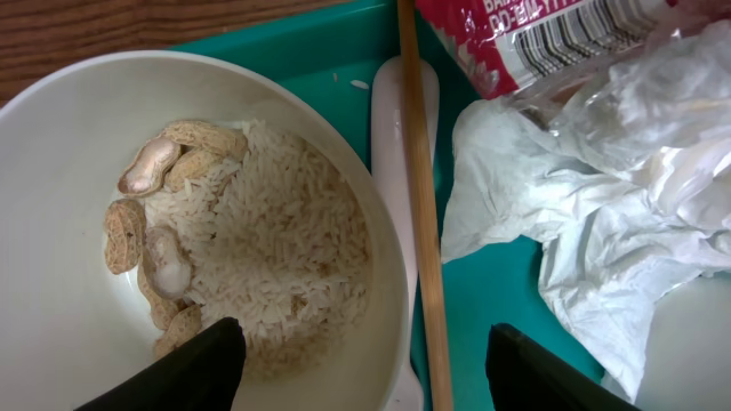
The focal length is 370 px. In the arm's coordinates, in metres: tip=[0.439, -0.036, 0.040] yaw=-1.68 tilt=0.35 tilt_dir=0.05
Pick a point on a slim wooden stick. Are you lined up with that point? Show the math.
Slim wooden stick: pixel (415, 118)
Where the gripper would land: (367, 302)
Offset right in the image ≈ 0.014 m
Offset up in the image ≈ 0.058 m
Image right, in the arm's axes = (cos(yaw), sin(yaw)) = (cos(-1.68), sin(-1.68)) = (-0.109, -0.994)
Image up, in the arm's axes = (-sin(yaw), cos(yaw)) = (0.994, -0.109)
Move = offset right × image right + offset up × image up = 0.014 × (-0.109, -0.994) + 0.058 × (0.994, -0.109) = (0.056, -0.020) m
Goal = tip + move = (0.439, -0.036) + (0.056, -0.020) = (0.495, -0.056) m
Length of the move = √(0.056² + (-0.020)²) = 0.059 m
Lined up (within 0.02 m)? 0.059 ≥ 0.02, so no
